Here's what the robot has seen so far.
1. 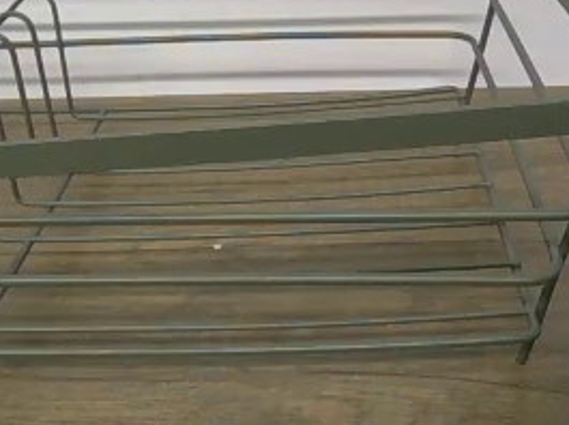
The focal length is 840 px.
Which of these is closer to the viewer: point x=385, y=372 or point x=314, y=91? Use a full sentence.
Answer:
Between point x=385, y=372 and point x=314, y=91, the one that comes first in depth is point x=385, y=372.
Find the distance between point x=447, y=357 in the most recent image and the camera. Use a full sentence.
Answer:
Point x=447, y=357 in the most recent image lies at roughly 30.3cm from the camera.
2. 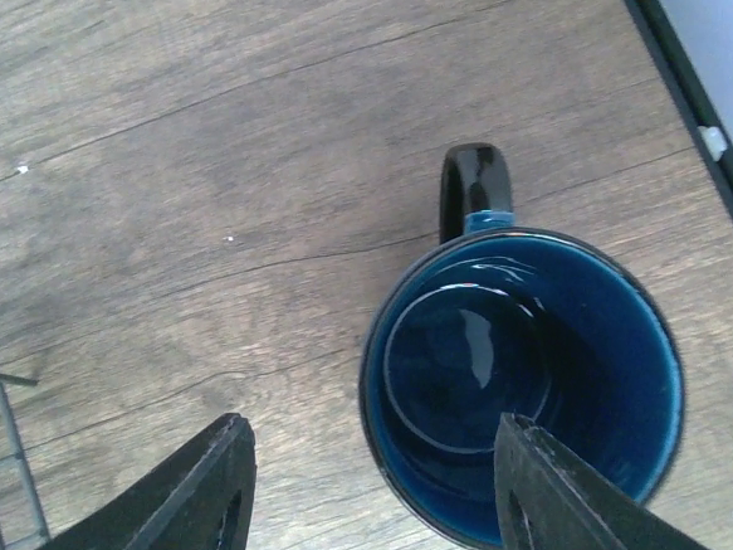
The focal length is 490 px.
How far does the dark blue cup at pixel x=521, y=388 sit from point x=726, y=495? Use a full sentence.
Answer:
The estimated distance from the dark blue cup at pixel x=521, y=388 to point x=726, y=495 is 10.3cm.
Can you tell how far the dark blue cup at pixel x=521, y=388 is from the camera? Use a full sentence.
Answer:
The image puts the dark blue cup at pixel x=521, y=388 at a depth of 20.8cm.
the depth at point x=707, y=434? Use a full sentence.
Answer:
Relative to the camera, point x=707, y=434 sits at a depth of 21.5cm.
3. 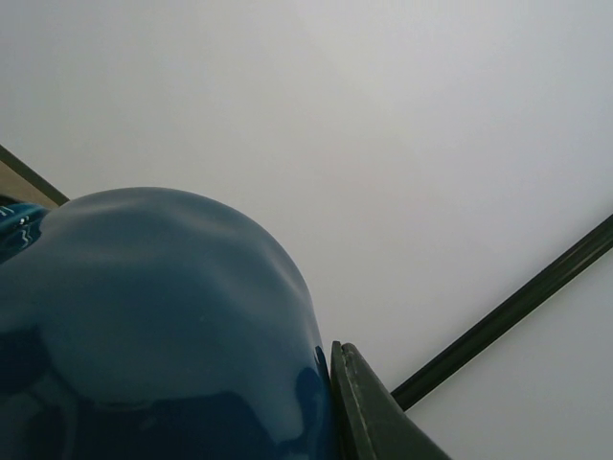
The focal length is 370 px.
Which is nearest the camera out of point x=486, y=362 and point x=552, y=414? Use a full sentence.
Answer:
Looking at point x=486, y=362 and point x=552, y=414, what sits nearer the lens is point x=552, y=414.
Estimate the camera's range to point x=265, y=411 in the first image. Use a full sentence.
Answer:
The z-distance from the camera to point x=265, y=411 in the first image is 28.5cm.
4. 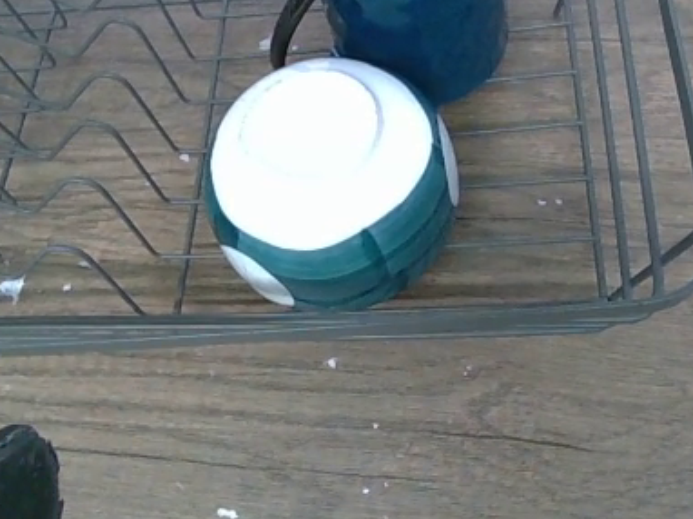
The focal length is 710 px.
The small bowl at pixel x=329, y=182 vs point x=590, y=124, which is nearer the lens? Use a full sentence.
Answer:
Of the two, the small bowl at pixel x=329, y=182 and point x=590, y=124, the one nearest the camera is the small bowl at pixel x=329, y=182.
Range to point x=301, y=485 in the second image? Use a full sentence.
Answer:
Point x=301, y=485 in the second image appears at a camera distance of 21.3cm.
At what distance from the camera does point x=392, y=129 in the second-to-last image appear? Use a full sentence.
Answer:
The distance between the camera and point x=392, y=129 in the second-to-last image comes out to 53.8cm.
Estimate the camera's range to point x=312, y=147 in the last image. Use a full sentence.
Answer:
In camera coordinates, point x=312, y=147 in the last image has a depth of 27.8cm.
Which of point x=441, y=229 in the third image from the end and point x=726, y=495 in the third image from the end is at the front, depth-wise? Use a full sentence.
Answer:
In the depth comparison of point x=441, y=229 in the third image from the end and point x=726, y=495 in the third image from the end, the closer one is point x=441, y=229 in the third image from the end.
